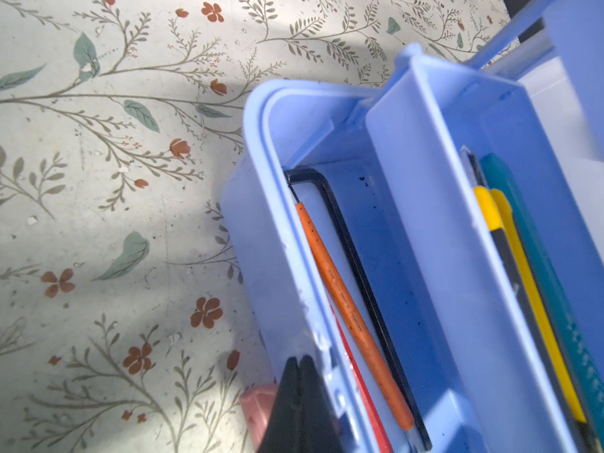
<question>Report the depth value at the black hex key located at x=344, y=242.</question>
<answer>Close to 18.9 centimetres.</answer>
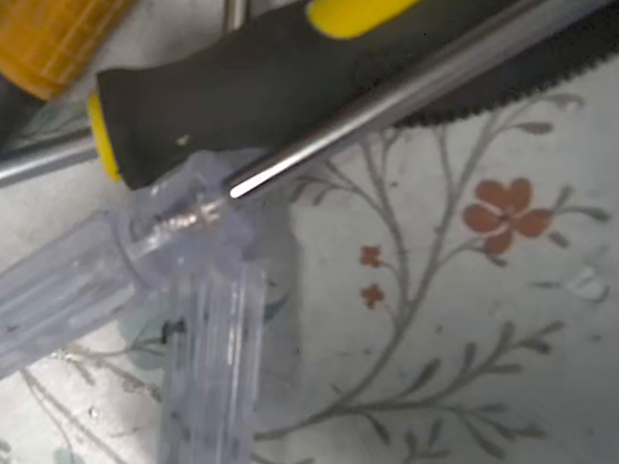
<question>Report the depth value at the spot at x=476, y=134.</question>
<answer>Close to 12.0 centimetres.</answer>
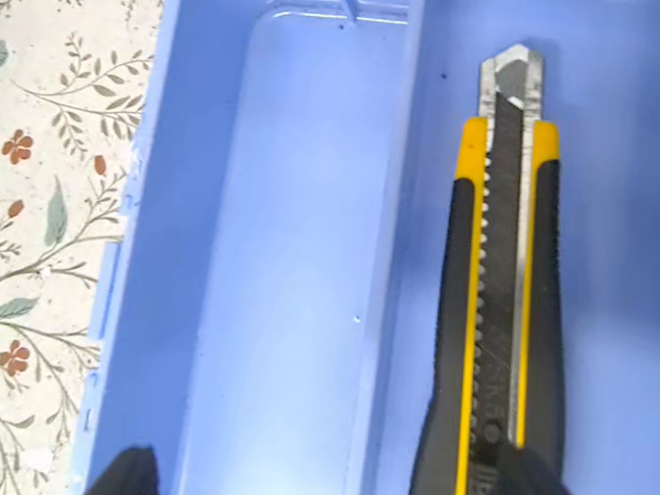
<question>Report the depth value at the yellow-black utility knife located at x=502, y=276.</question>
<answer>Close to 18.3 centimetres.</answer>
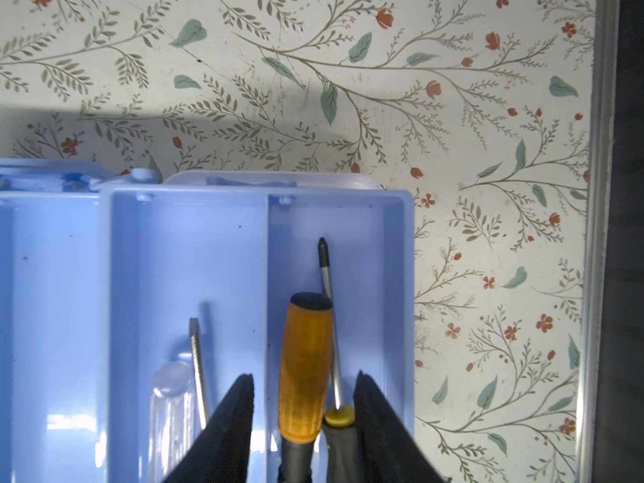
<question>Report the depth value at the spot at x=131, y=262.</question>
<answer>Close to 11.0 centimetres.</answer>
